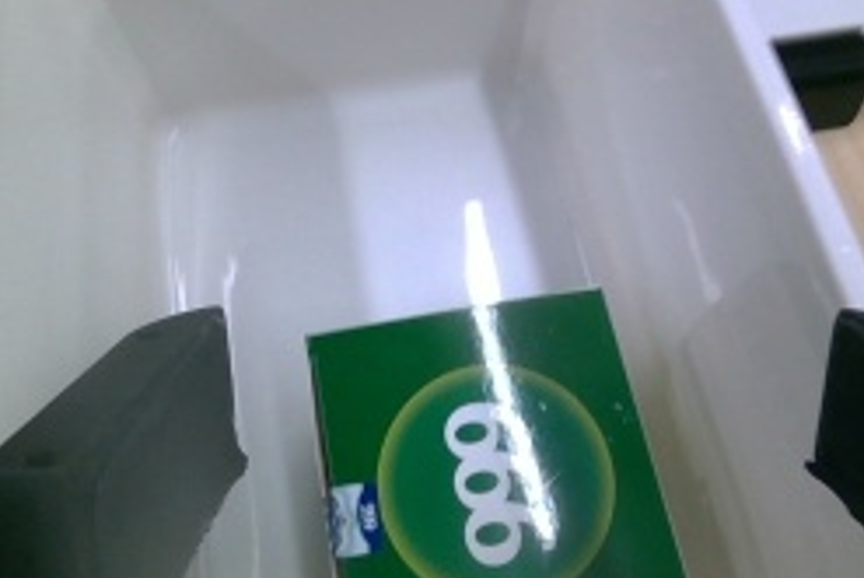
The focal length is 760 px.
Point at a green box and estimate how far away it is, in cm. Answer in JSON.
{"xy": [505, 551], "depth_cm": 16.6}
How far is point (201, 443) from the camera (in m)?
0.086
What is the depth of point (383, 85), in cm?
29.5
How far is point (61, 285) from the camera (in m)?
0.190
